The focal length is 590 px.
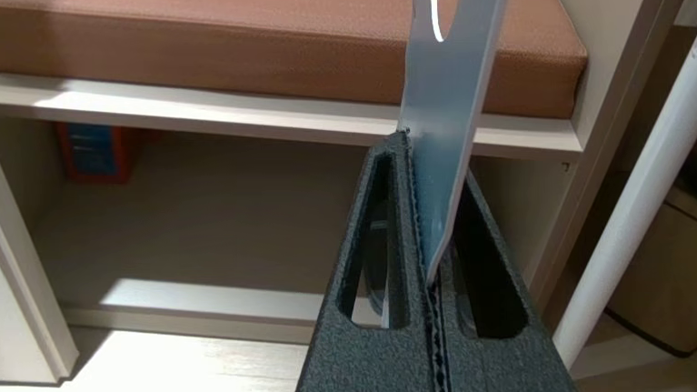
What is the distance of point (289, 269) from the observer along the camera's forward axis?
94.9 centimetres

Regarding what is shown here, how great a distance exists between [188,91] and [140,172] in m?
0.453

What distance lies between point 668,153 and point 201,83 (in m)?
0.493

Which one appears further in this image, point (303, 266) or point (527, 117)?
point (303, 266)

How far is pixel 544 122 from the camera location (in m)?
0.673

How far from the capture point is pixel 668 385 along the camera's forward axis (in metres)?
0.900

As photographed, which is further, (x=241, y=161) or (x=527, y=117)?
(x=241, y=161)

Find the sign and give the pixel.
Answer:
[453,65]

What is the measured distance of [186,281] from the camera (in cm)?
92.2

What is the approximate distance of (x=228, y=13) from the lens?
633 mm

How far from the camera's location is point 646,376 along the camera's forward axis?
0.908 m

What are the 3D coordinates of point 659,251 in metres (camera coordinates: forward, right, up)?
(0.868, 0.464, -0.083)

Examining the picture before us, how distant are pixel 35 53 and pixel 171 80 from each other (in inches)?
6.01

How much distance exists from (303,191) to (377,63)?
45.7 centimetres

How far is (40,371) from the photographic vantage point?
32.30 inches

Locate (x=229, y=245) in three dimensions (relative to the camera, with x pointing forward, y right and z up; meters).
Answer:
(0.975, -0.196, -0.081)

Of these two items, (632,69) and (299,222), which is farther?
(299,222)

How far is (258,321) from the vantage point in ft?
2.933
